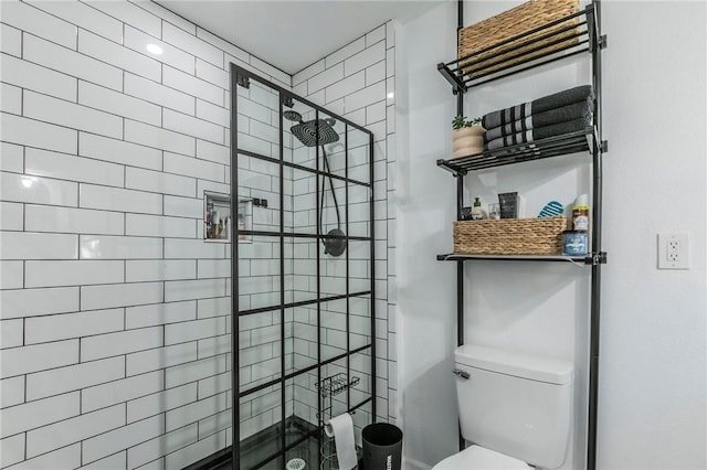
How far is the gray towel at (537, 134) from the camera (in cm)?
116.6
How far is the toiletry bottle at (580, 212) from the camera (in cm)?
115.1
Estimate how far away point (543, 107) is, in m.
1.184
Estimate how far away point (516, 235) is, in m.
1.227
